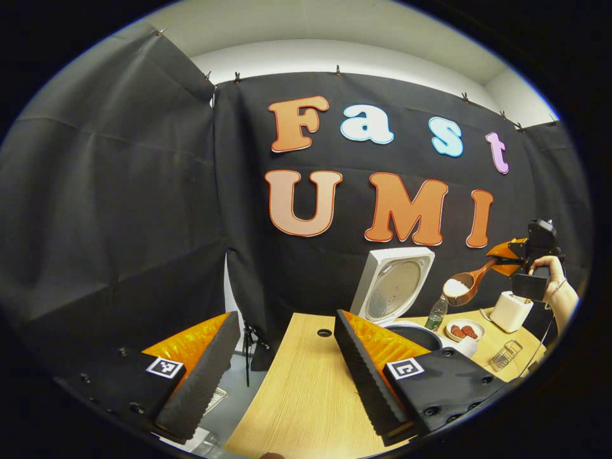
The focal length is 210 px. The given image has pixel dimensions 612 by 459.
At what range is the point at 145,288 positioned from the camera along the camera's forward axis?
0.407 m

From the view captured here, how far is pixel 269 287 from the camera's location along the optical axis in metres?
1.034

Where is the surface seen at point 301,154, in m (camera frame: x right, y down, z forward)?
(-0.015, -0.371, 0.835)

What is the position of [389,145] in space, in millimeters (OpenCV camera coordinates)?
(366, -407, 761)

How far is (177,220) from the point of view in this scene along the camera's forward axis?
23.45 inches

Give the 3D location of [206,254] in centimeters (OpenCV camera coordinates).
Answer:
(-41.1, 11.9, 76.6)

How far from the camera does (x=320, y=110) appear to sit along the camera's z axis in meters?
0.793

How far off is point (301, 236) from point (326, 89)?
0.831 metres

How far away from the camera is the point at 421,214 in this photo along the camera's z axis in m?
0.765

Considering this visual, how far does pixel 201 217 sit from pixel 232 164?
34.0 centimetres

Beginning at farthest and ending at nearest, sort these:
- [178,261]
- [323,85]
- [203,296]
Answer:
[323,85], [203,296], [178,261]

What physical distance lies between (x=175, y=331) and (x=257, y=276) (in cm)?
56.0

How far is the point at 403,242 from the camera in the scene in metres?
0.797

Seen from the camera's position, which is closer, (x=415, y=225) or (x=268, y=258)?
(x=415, y=225)

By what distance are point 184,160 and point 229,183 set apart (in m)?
0.286

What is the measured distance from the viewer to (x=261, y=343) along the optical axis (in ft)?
3.582

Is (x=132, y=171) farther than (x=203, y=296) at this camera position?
No

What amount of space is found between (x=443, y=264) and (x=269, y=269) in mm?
850

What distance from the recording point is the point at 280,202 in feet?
2.927

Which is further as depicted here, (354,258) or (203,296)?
(354,258)

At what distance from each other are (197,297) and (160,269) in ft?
0.769

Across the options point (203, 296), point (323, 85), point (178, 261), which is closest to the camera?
point (178, 261)

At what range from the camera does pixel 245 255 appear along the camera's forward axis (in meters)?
0.978
